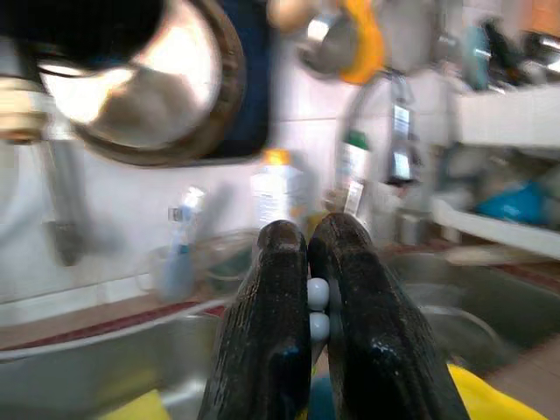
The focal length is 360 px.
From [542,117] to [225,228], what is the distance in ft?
1.849

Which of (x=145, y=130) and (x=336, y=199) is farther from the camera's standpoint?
(x=336, y=199)

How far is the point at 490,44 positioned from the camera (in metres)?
0.637

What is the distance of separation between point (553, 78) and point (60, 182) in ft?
2.543

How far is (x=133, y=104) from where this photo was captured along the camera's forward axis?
480 millimetres

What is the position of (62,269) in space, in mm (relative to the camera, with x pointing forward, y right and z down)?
(539, -340, 96)

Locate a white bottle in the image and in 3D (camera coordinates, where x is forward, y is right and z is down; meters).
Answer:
(278,197), at (0.582, -0.006, -0.018)

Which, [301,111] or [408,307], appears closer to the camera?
[408,307]

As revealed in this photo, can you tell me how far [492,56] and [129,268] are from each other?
73.9 centimetres

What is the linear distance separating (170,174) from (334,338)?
0.560 m

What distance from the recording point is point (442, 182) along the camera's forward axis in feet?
2.641

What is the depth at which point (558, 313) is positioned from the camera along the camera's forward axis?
555mm

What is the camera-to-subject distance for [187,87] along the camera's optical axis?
49.0cm

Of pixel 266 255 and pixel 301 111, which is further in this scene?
pixel 301 111

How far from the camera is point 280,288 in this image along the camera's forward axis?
67 mm

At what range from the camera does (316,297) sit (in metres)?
0.077

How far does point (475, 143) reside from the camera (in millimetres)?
693

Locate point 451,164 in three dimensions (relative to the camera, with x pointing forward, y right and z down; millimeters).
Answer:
(814, 396, -101)
